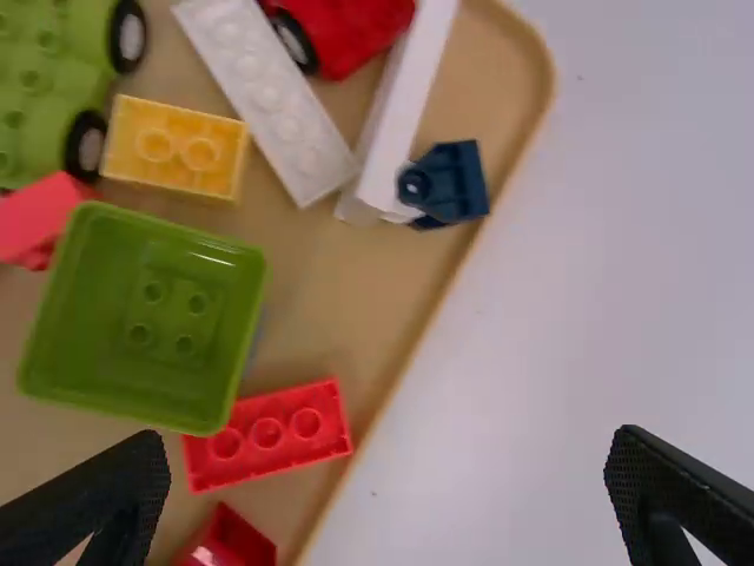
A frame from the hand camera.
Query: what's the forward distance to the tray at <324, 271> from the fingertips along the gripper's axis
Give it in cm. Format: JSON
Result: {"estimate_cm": 11.8}
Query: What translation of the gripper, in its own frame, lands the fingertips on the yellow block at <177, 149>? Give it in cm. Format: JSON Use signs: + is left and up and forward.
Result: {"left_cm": 8.1, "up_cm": 4.3, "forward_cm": 11.1}
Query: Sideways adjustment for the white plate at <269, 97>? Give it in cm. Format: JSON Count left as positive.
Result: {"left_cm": 5.0}
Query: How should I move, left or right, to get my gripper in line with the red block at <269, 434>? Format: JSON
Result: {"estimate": "left"}
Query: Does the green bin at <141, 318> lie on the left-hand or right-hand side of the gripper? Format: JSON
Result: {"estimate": "left"}
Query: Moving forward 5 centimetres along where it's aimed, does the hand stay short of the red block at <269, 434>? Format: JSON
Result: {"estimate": true}
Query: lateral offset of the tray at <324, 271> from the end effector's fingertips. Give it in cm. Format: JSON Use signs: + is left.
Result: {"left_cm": 2.8}
